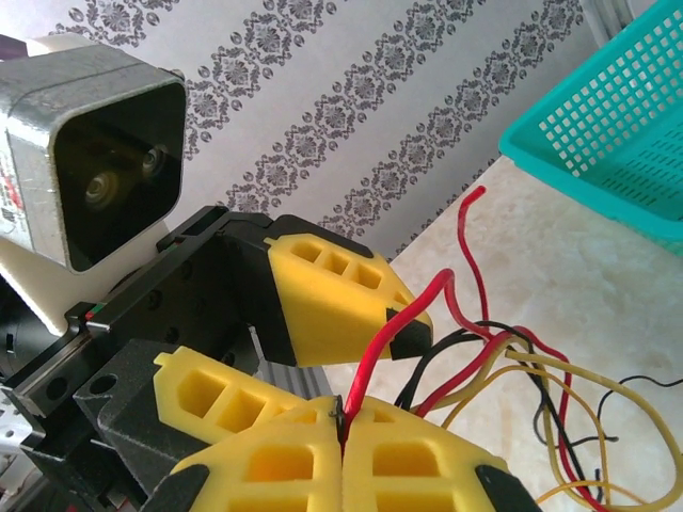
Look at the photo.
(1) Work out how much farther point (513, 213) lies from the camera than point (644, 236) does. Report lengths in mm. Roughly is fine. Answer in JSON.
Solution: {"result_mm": 141}
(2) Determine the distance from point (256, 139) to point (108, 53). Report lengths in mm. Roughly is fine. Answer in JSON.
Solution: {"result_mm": 504}
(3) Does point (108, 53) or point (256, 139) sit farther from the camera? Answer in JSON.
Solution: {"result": "point (256, 139)"}
